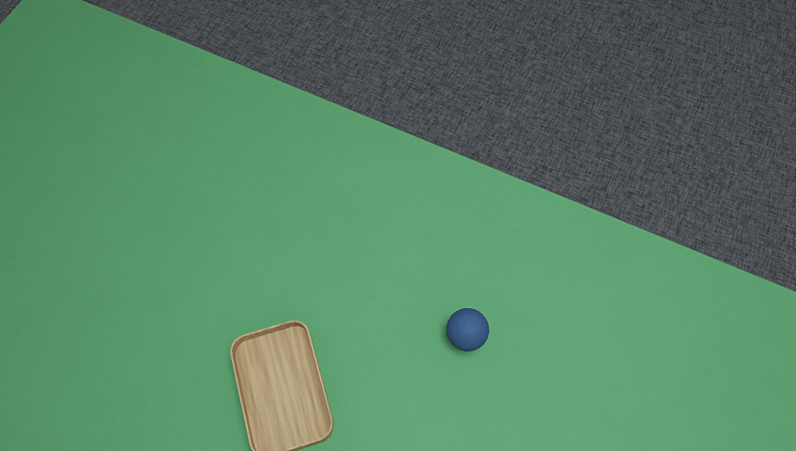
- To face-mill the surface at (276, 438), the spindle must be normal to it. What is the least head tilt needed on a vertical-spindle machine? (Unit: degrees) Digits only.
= 0
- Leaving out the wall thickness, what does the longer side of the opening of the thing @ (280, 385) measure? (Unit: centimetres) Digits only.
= 11.9
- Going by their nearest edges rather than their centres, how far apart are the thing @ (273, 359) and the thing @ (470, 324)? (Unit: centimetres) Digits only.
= 13.0
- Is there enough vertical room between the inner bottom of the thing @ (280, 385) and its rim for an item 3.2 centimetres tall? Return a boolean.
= false
